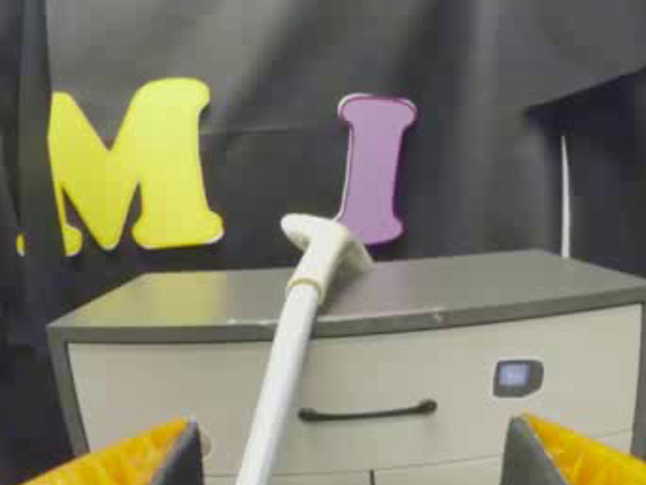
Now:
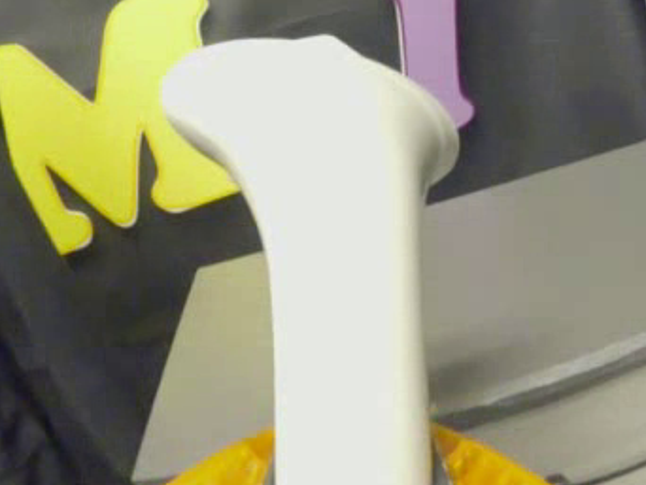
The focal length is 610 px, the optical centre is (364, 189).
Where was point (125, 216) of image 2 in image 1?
[109, 240]
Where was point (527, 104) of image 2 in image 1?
[448, 232]
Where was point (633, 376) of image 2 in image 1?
[361, 341]
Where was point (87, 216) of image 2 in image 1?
[81, 233]
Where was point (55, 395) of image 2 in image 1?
[18, 291]
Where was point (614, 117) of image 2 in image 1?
[512, 240]
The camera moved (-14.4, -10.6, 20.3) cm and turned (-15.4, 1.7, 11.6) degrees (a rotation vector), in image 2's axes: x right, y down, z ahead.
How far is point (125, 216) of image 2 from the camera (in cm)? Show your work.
Same point in image 1: (109, 240)
Lens distortion: too large to triangulate
Depth by eye: about 71.5 cm
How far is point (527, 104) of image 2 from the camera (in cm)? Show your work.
Same point in image 1: (448, 232)
Lens distortion: too large to triangulate
Depth by eye: about 83.4 cm
